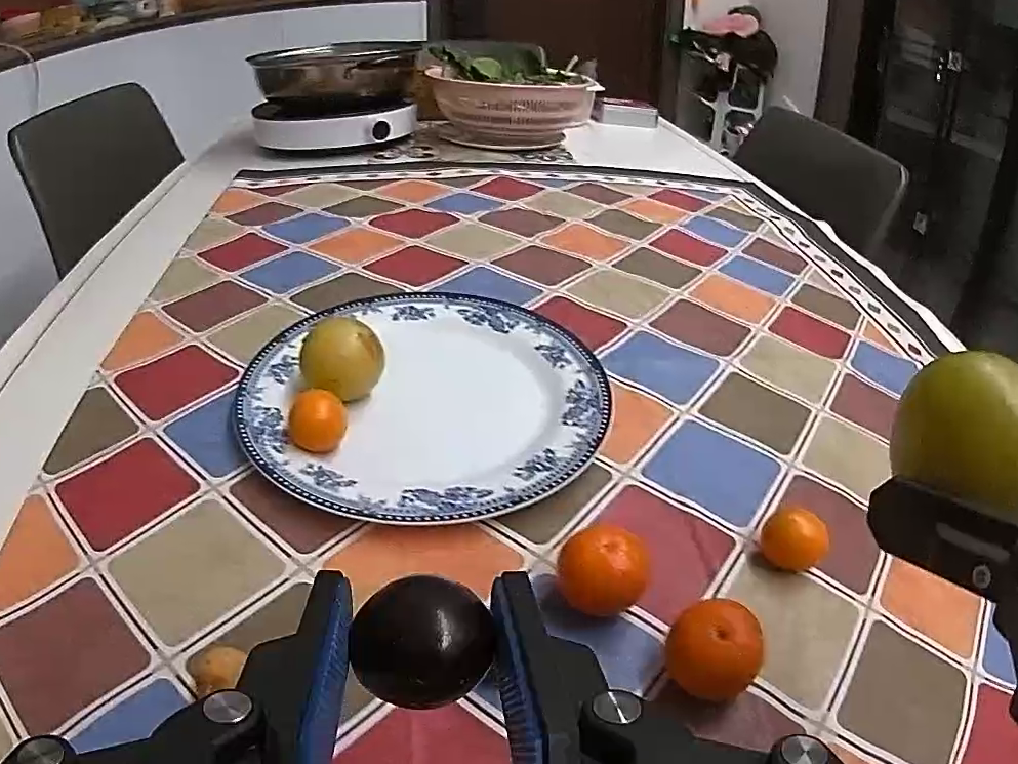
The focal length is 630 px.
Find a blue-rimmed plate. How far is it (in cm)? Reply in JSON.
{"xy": [480, 483], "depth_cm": 30.6}
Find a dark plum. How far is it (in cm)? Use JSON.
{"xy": [423, 642], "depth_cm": 9.9}
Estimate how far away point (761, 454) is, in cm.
32.8
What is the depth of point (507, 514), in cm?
30.0
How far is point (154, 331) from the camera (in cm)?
44.5
